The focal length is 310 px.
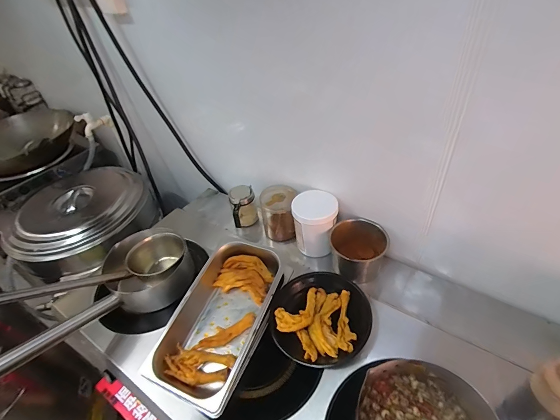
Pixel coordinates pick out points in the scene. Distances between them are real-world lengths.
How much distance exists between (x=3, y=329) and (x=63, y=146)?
0.835 metres

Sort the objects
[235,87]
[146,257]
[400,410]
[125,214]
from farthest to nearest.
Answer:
[235,87]
[125,214]
[146,257]
[400,410]

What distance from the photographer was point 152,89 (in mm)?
1050

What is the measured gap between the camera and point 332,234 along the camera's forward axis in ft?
2.605

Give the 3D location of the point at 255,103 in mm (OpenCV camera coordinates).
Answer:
(-105, -464, 1357)

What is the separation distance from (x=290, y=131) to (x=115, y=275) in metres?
0.987

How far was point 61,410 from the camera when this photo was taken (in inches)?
42.39

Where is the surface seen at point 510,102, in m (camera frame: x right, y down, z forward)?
(0.704, -0.330, 0.954)

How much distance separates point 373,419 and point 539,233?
0.798 meters

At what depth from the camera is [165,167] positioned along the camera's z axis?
1347 mm

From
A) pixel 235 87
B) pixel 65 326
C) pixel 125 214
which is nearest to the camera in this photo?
pixel 65 326

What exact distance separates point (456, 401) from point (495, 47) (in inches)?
37.39

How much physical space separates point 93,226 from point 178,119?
0.517 meters

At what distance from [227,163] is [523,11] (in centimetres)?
108.5

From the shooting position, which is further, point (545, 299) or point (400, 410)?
point (545, 299)

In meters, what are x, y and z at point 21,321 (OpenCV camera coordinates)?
(-0.780, 0.335, 0.942)

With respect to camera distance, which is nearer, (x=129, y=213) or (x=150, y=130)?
(x=129, y=213)

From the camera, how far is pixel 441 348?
907 millimetres

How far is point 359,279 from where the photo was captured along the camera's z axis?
0.759 m

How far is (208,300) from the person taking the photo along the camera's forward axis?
0.696 meters

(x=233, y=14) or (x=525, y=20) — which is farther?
(x=233, y=14)

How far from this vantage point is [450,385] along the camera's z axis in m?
0.547

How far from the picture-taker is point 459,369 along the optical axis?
2.885ft
